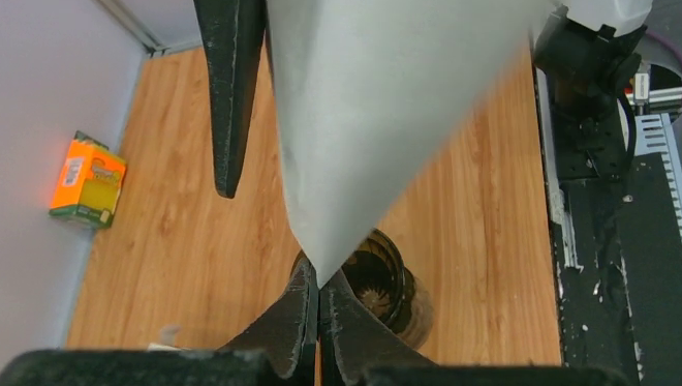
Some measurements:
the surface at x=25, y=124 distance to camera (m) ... 0.686
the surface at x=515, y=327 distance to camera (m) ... 0.481
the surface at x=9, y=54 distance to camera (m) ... 0.675
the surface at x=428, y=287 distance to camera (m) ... 0.530
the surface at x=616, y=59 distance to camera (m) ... 0.437
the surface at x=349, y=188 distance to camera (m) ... 0.116
